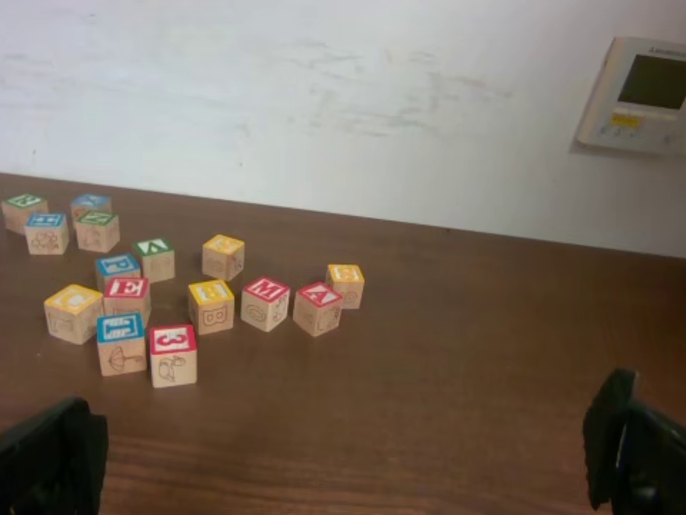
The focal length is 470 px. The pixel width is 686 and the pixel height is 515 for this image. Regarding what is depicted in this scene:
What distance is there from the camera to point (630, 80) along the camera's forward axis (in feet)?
1.834

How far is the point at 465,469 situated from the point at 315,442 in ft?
0.325

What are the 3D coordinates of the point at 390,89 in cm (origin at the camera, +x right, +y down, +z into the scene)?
(5.7, -20.2, 55.8)

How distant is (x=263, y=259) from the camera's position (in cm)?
49.8

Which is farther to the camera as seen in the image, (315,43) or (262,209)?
(262,209)

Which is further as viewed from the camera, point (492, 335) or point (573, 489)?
point (492, 335)

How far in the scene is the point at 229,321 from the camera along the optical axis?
0.386 m

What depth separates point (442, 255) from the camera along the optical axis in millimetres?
579

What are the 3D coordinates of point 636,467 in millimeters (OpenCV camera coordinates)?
(52, 37, 84)

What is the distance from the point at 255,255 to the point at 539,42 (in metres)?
0.407

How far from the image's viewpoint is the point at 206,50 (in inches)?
20.72

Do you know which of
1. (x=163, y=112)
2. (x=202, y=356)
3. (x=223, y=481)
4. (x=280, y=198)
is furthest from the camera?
(x=280, y=198)

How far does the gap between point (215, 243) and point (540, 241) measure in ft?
1.523

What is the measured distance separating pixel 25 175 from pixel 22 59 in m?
0.148

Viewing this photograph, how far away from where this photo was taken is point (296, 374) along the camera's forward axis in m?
0.354

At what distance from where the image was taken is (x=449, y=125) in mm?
583

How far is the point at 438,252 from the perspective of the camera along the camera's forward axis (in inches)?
23.05

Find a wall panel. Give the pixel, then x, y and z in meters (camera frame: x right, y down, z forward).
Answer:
(658,95), at (0.378, -0.195, 0.569)
